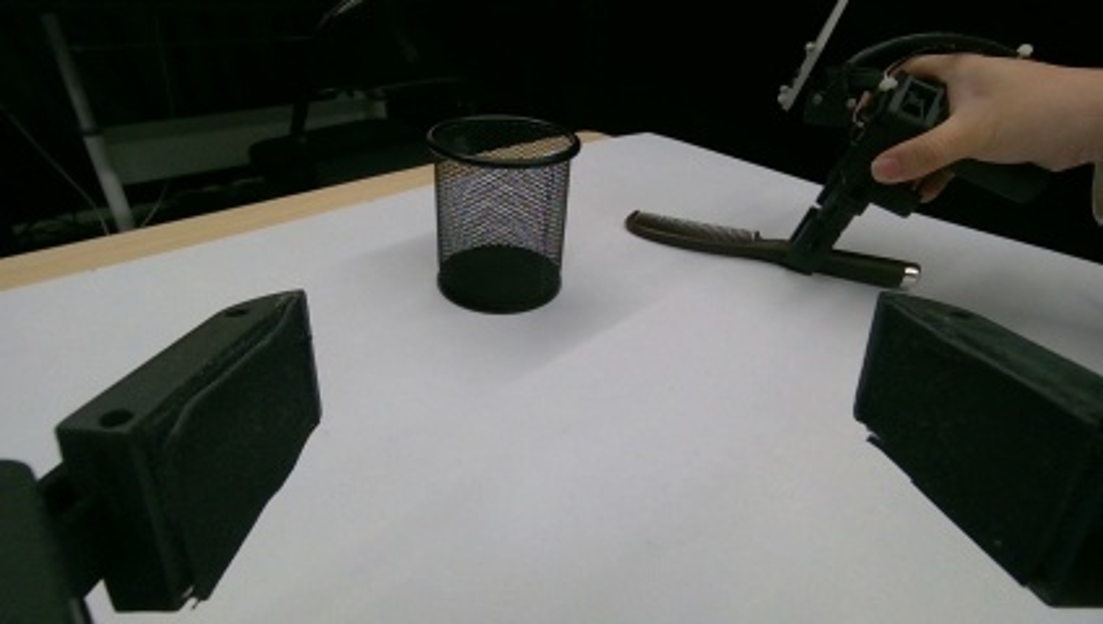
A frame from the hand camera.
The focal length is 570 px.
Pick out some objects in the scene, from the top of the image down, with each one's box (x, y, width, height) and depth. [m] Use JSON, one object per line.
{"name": "black mesh pen holder", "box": [427, 114, 153, 201], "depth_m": 0.305}
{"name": "black comb", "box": [624, 211, 297, 78], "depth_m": 0.403}

